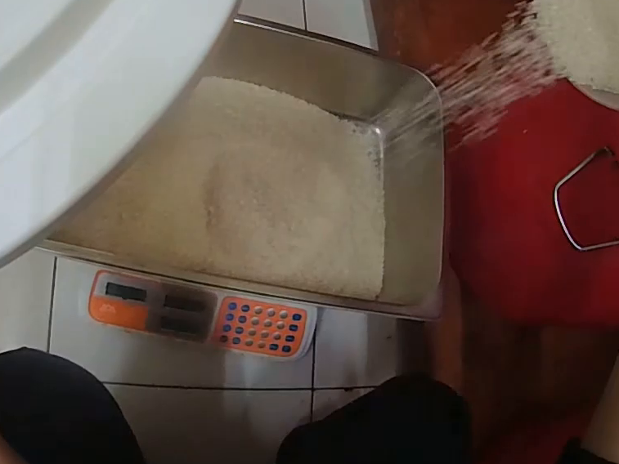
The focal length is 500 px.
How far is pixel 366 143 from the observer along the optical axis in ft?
2.434

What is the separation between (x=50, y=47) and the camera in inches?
6.77

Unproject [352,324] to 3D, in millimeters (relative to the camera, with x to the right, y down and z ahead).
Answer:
(74, 150, 812)

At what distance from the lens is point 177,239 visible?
21.13 inches

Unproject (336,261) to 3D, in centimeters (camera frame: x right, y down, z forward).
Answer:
(3.6, 3.8, 64.8)

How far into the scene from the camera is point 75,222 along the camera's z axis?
53.1 centimetres

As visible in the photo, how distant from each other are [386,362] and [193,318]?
338mm

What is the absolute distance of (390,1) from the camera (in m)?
0.871

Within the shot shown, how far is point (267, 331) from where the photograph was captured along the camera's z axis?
0.690m

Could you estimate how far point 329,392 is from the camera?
76.6cm

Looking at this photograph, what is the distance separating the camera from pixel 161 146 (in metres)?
0.561

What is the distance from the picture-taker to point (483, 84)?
321 millimetres

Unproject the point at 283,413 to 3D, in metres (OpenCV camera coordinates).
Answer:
(-0.030, 0.277, 0.737)
